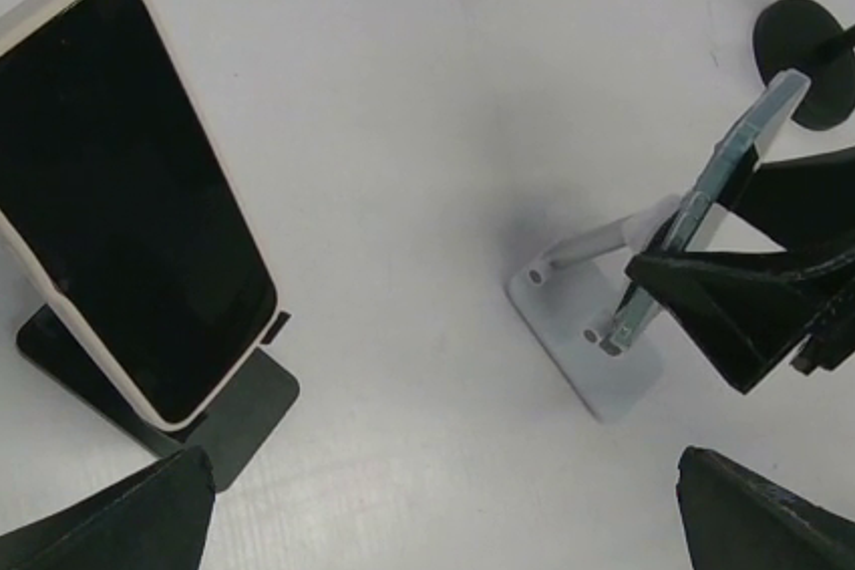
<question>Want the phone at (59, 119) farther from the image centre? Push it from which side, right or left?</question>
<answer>right</answer>
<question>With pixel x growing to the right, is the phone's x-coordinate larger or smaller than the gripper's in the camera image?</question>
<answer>smaller</answer>
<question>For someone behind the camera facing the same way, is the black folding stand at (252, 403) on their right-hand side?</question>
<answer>no</answer>
